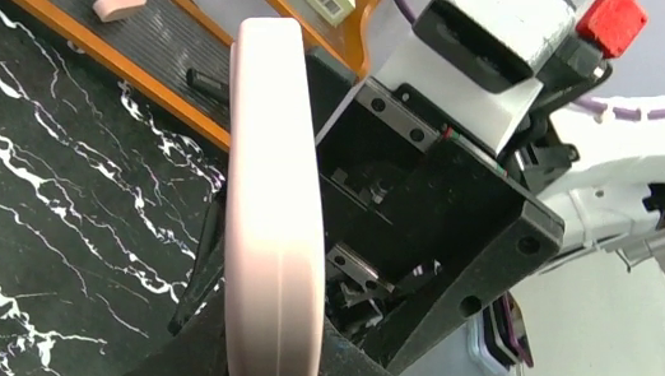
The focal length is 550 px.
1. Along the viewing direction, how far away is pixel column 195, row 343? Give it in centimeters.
~9.3 centimeters
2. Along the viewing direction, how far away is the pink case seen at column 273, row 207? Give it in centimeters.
~6.9 centimeters
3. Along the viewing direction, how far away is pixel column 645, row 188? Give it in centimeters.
~50.1 centimeters
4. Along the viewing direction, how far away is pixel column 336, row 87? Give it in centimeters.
~21.2 centimeters
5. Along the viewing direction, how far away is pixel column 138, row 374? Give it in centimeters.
~7.9 centimeters
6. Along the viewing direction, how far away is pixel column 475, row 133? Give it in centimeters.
~22.1 centimeters
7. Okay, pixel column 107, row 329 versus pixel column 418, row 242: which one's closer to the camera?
pixel column 418, row 242
